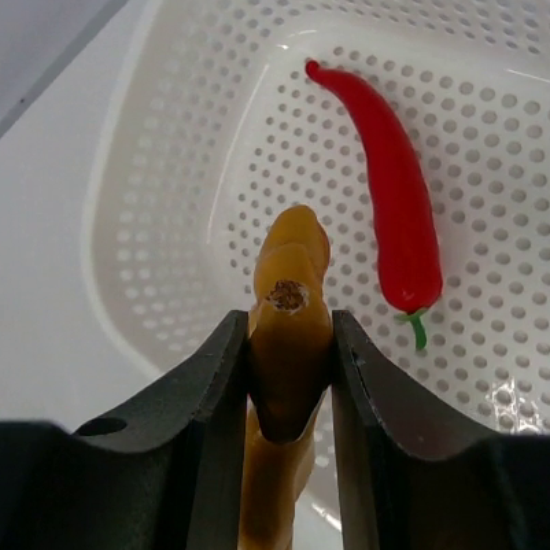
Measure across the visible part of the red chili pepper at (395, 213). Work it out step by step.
True span: about 14.0 cm
Edge pixels: (346, 71), (428, 307)
Span in pixels = sqrt((428 - 346)^2 + (307 - 71)^2) = 250 px
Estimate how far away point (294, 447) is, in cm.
12.9
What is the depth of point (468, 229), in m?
0.281
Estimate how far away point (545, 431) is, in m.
0.260
